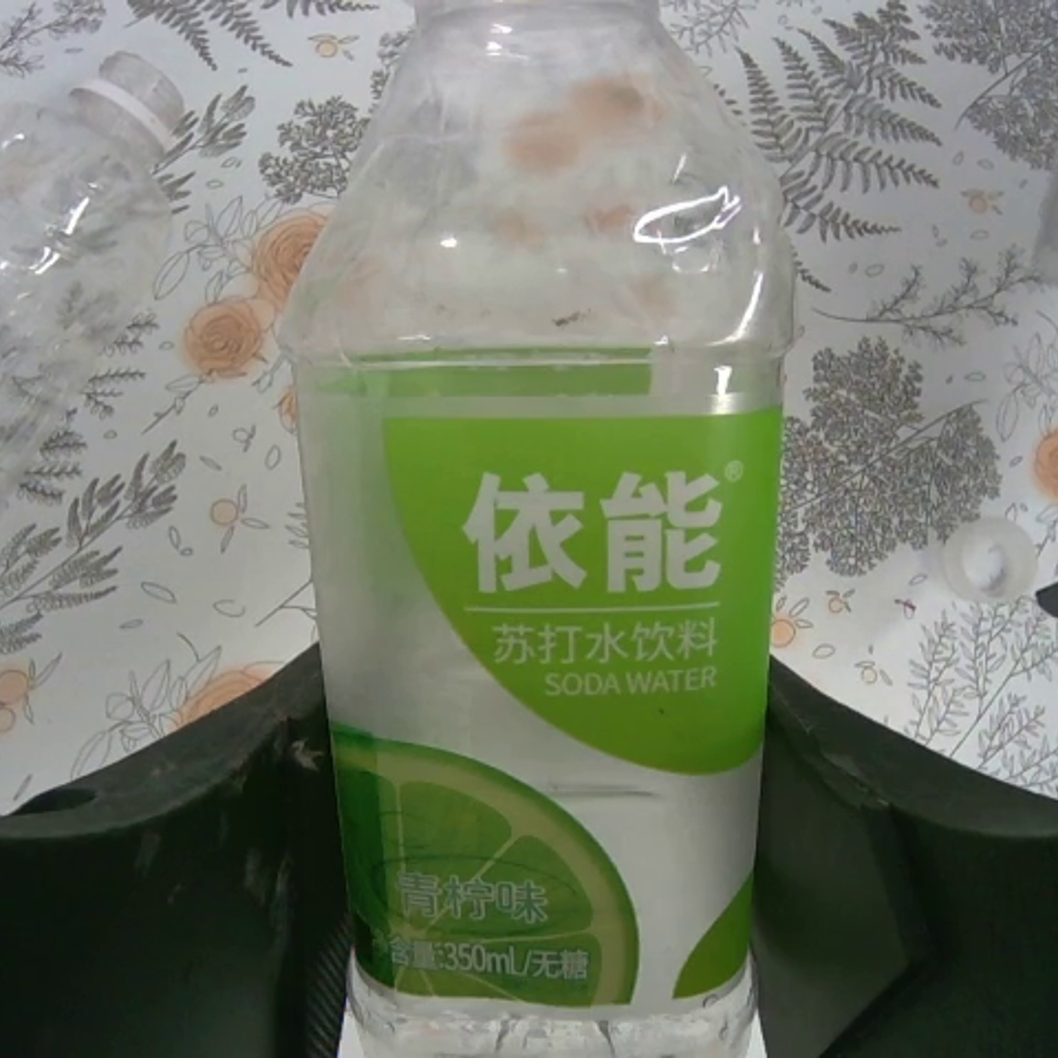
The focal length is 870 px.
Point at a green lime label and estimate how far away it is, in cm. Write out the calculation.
Pixel: (486, 893)
Edges: (347, 858), (620, 879)
Span in pixels = √((620 - 347)² + (879 - 858)²) = 274 px
Physical span ≈ 3.2 cm
Depth = focal length × physical span / span in pixels = 870 × 3.2 / 274 = 10.2 cm
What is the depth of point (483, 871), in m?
0.10
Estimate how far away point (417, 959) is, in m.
0.10
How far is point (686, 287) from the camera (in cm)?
8.5
